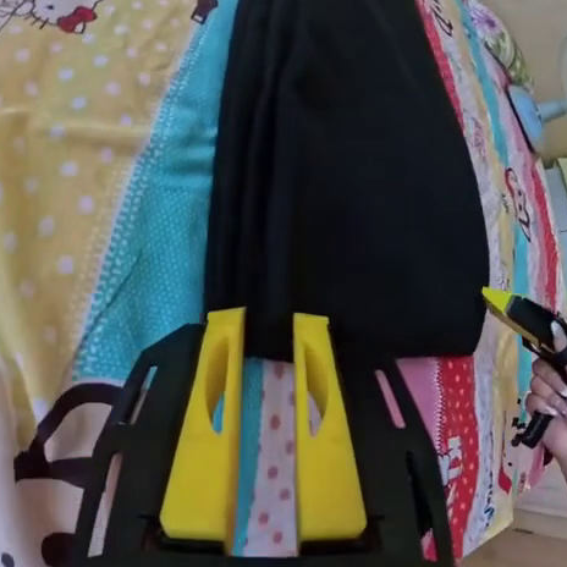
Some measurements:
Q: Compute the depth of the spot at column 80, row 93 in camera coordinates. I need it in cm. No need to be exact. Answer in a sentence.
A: Relative to the camera, the spot at column 80, row 93 sits at a depth of 15 cm.
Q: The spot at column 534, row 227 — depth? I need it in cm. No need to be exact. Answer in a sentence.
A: Looking through the camera, the spot at column 534, row 227 is about 75 cm away.
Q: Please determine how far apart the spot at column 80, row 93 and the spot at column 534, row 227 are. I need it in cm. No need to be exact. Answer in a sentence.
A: The spot at column 534, row 227 lies at a distance from the spot at column 80, row 93 of about 96 cm.
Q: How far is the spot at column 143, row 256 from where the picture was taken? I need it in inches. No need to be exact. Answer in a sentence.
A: Looking through the camera, the spot at column 143, row 256 is about 7 in away.
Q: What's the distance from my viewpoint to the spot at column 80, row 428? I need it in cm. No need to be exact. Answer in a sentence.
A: From the lens, the spot at column 80, row 428 is about 13 cm away.
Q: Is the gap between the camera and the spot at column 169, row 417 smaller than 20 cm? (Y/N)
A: Y
